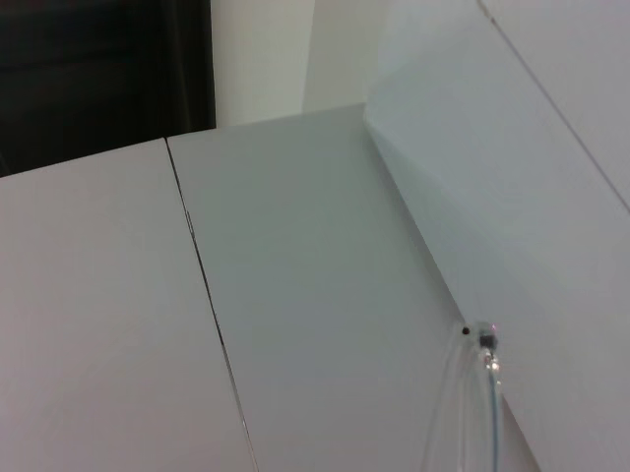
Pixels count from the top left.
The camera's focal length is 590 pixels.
If you measured from the camera, would the point at x=267, y=286 or the white wall panel located at x=512, y=177 be closer? Reply in plain English.
When the point at x=267, y=286 and the white wall panel located at x=512, y=177 are compared by distance to the camera, the closer is the white wall panel located at x=512, y=177.

I want the one farther from the camera, the point at x=106, y=207 or the point at x=63, y=69. Reply in plain English.
Out of the point at x=106, y=207 and the point at x=63, y=69, the one further from the camera is the point at x=63, y=69.

Tell me the distance between the white wall panel located at x=512, y=177 and the point at x=436, y=132. [mm] A rough figure will do. Reply in plain English.
Going straight from the white wall panel located at x=512, y=177 to the point at x=436, y=132 covers 159mm.

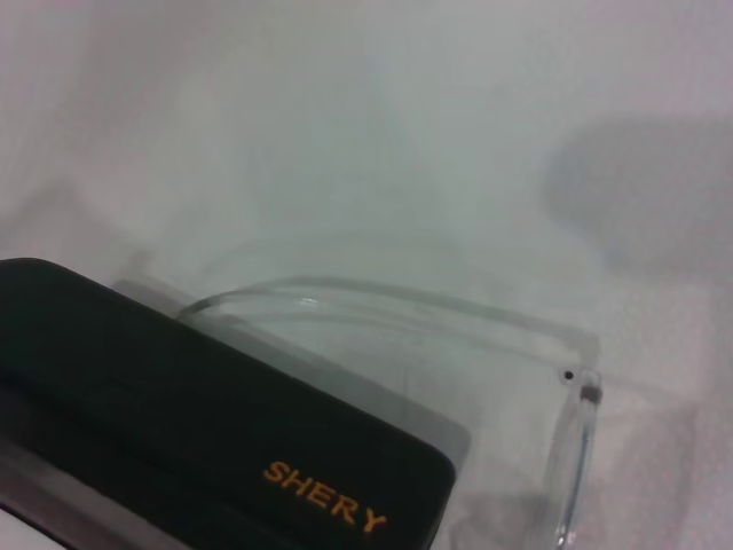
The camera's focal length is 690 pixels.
If you measured from the camera, would the point at x=612, y=376 or the case located at x=207, y=435 be closer? Reply in plain English.
When the point at x=612, y=376 and the case located at x=207, y=435 are compared by distance to the camera, the closer is the case located at x=207, y=435.

I want the one farther from the camera, the point at x=25, y=384 or the point at x=321, y=38. Reply in plain English.
Out of the point at x=25, y=384 and the point at x=321, y=38, the one further from the camera is the point at x=321, y=38.

Tell me the distance between the case located at x=207, y=435 and the point at x=591, y=268. [mm] A rough figure will do. Reply in plain English.
Going straight from the case located at x=207, y=435 to the point at x=591, y=268 covers 128mm.

